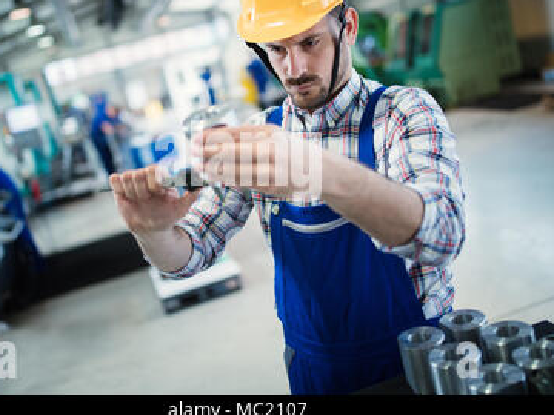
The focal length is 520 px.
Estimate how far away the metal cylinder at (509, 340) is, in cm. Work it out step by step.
Endpoints: (480, 337), (535, 337)
True span: about 9.5 cm
Apparent span = 535 - 480 = 55 px
Distance from the camera = focal length * true span / apparent span = 520 * 9.5 / 55 = 89.8 cm
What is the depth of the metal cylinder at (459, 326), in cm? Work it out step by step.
Endpoints: (438, 322), (487, 322)
True span: about 9.1 cm
Apparent span = 487 - 438 = 49 px
Distance from the camera = focal length * true span / apparent span = 520 * 9.1 / 49 = 96.6 cm
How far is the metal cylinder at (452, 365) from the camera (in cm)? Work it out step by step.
Endpoints: (455, 342), (455, 395)
True span: about 8.6 cm
Apparent span = 395 - 342 = 53 px
Distance from the camera = focal length * true span / apparent span = 520 * 8.6 / 53 = 84.4 cm
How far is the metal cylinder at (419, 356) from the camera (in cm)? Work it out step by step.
Endpoints: (422, 326), (422, 394)
True span: about 12.1 cm
Apparent span = 394 - 326 = 68 px
Distance from the camera = focal length * true span / apparent span = 520 * 12.1 / 68 = 92.5 cm
